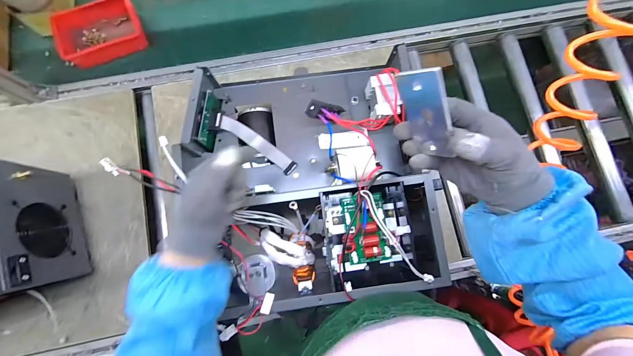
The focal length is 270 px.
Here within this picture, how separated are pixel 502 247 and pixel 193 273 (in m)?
0.33

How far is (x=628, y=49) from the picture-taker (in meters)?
0.93

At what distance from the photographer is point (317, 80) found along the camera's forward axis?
1.844 feet

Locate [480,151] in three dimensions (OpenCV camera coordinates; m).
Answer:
(0.148, -0.024, 0.246)

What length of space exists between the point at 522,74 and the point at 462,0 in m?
0.29

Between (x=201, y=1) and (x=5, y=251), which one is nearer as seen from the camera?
(x=5, y=251)

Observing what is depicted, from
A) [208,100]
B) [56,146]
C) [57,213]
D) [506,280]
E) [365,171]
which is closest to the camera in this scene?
[506,280]

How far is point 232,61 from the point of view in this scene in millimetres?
732

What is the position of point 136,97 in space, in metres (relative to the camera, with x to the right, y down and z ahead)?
(-0.486, -0.218, 0.732)

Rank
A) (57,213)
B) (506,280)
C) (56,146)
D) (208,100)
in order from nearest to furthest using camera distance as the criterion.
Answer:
(506,280) < (208,100) < (57,213) < (56,146)

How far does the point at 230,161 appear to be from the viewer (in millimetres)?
316

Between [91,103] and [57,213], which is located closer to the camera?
[57,213]

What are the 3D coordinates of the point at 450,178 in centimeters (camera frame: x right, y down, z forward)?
(15.3, 0.0, 31.0)

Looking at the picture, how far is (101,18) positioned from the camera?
2.493 ft

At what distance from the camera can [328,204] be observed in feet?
1.61

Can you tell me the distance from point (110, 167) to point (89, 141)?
378 millimetres

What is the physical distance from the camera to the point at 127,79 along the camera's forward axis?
735 mm

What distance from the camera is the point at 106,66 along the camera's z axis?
746 mm

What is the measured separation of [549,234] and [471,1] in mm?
856

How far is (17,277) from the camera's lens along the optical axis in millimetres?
448

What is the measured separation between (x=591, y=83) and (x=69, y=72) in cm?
154.1

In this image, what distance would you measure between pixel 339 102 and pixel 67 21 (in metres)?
0.75
